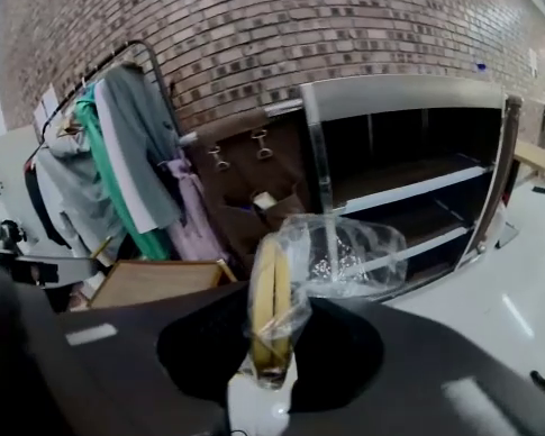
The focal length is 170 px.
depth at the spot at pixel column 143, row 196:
45.6 centimeters
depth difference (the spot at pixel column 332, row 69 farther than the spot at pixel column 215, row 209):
11.0 centimeters
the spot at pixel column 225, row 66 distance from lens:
58.2 centimeters
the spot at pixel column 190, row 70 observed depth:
57.8 centimeters
